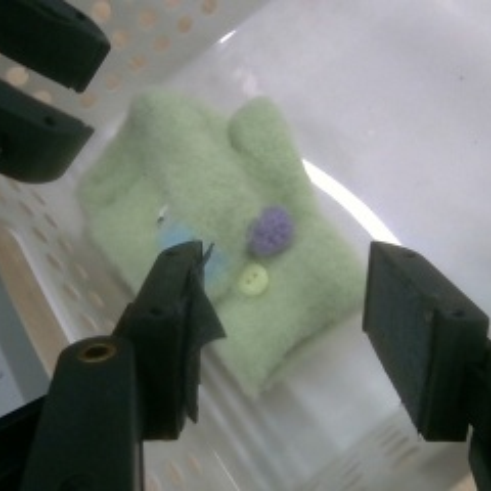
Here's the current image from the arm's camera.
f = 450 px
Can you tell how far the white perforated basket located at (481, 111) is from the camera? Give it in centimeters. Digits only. 19.1
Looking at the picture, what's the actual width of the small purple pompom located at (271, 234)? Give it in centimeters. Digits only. 1.7
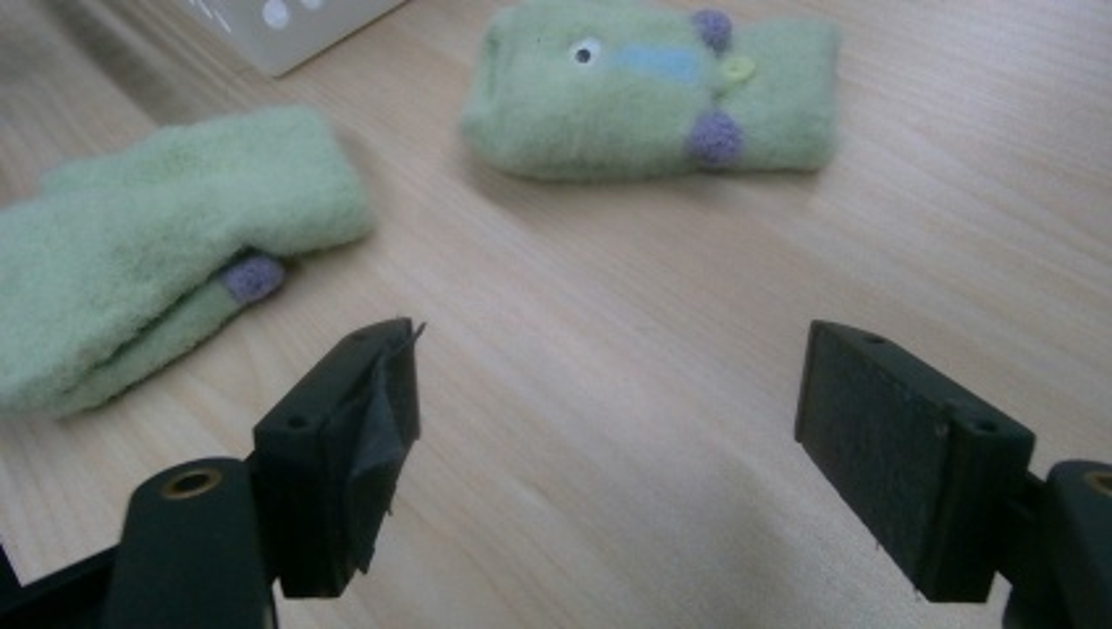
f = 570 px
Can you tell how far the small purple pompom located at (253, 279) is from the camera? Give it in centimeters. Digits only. 15.7
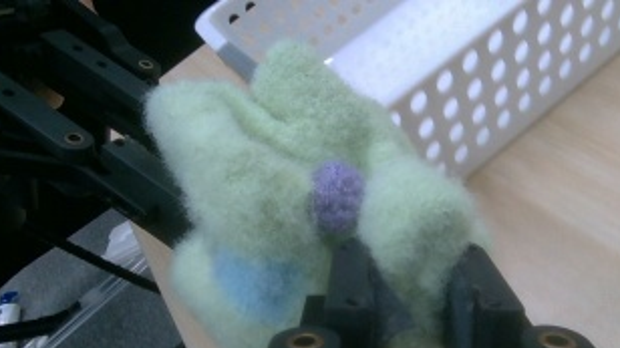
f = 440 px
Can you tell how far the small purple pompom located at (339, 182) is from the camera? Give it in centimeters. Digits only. 9.0
